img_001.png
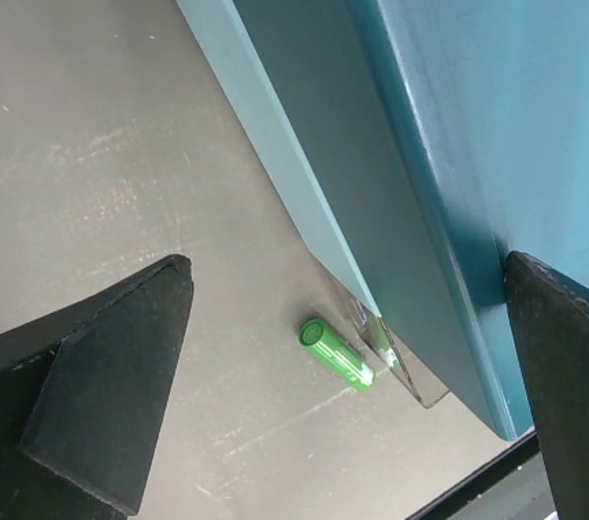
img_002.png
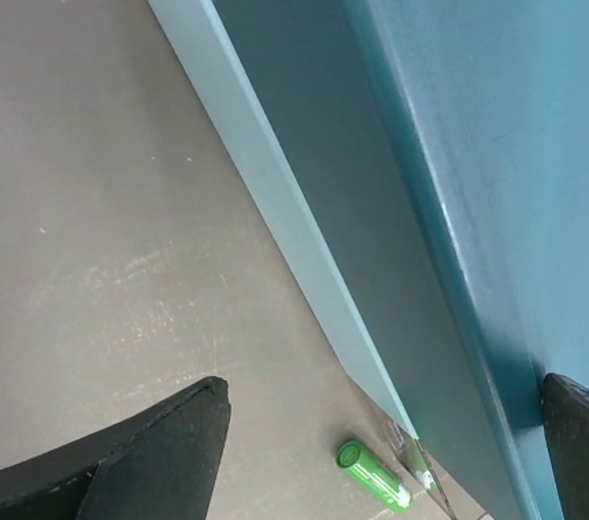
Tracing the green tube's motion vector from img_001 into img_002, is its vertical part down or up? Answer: down
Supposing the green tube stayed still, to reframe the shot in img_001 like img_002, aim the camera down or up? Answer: up
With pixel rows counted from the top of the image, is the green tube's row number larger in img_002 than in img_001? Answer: yes
